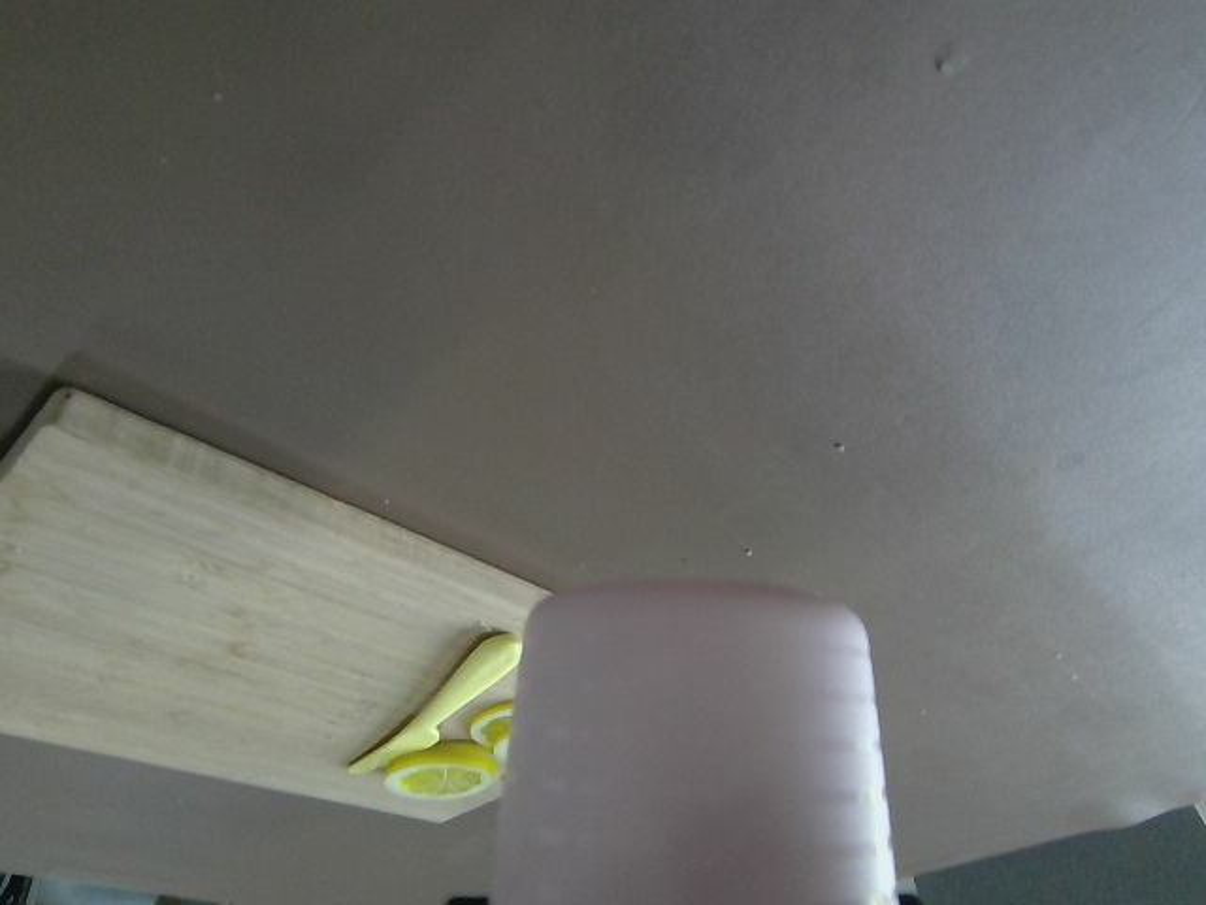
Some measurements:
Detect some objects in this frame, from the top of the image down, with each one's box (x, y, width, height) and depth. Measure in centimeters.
- wooden cutting board: [0, 390, 545, 432]; 33.5 cm
- yellow knife: [349, 634, 173, 141]; 38.0 cm
- lemon slice: [469, 701, 44, 63]; 44.3 cm
- lemon slice: [384, 741, 115, 58]; 46.8 cm

